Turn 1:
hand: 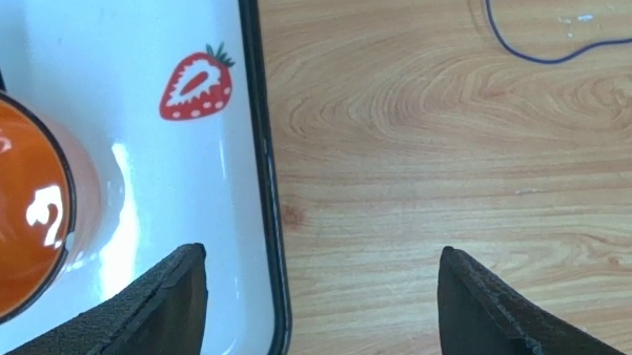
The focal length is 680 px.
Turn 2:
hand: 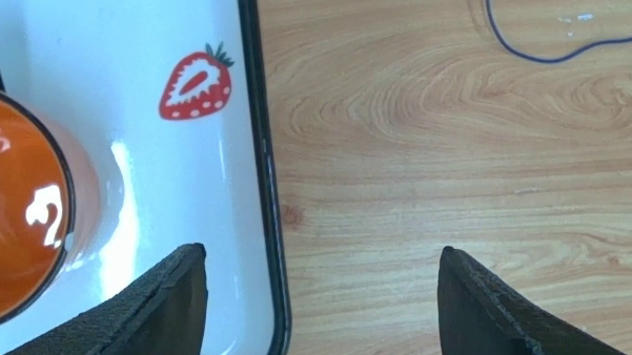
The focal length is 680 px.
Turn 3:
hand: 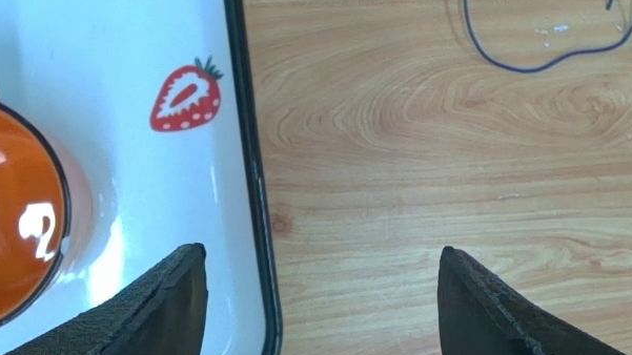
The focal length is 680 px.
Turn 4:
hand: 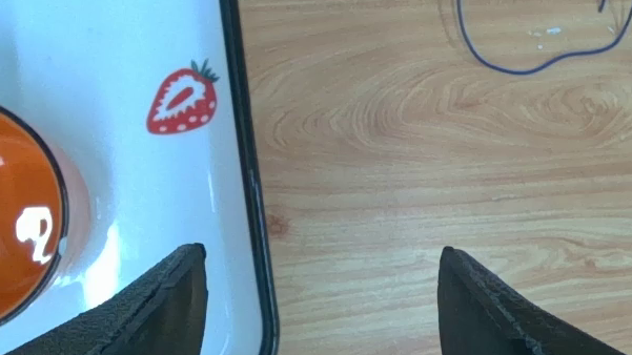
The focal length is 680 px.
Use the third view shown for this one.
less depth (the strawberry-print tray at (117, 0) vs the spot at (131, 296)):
The spot at (131, 296)
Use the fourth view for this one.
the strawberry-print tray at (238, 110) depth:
34 centimeters
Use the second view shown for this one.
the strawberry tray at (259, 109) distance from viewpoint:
33 centimeters
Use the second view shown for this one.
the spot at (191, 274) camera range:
13 centimeters
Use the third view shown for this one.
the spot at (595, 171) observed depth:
39 centimeters
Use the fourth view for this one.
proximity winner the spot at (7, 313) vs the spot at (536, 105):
The spot at (7, 313)
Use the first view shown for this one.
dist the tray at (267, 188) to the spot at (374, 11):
11 centimeters
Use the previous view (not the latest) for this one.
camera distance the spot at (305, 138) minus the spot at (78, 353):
27 centimeters
